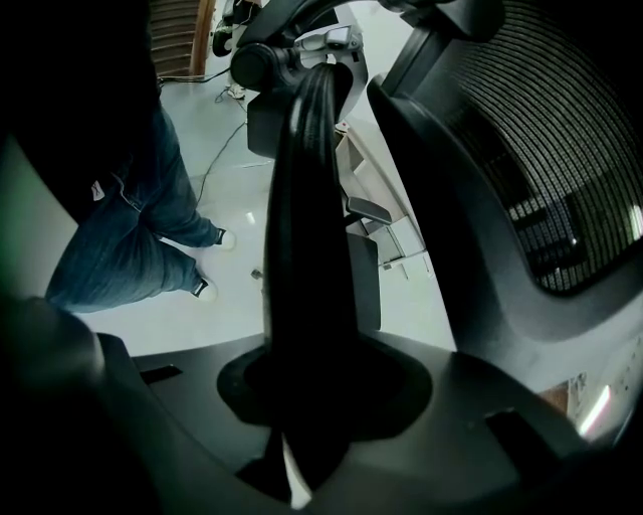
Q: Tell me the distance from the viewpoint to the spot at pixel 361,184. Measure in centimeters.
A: 122.9
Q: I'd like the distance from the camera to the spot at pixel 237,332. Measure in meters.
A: 0.816
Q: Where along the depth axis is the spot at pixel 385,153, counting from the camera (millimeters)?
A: 679
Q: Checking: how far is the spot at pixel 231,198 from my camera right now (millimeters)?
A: 1032
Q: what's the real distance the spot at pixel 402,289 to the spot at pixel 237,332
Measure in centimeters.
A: 146.0
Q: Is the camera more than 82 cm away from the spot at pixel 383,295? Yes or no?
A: Yes
